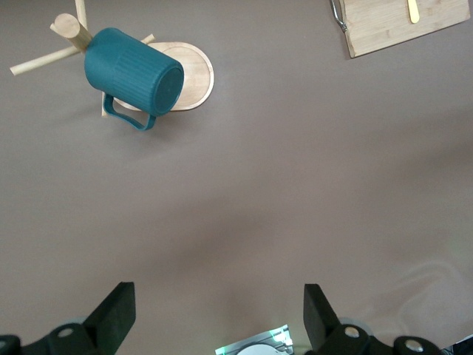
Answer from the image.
[request] For alignment with the handle near (109, 109), how much vertical motion in the tool frame does the gripper need (centimeters)? Positive means down.
[reply] -14.3
[request] The handle near (109, 109): how far in front of the fingers, along the direction the hand points (centimeters)?
[reply] 25.9
[request] In the left-right direction, how far is the handle near (109, 109) from the fingers (centimeters)? Count right as positive.
[reply] -17.7
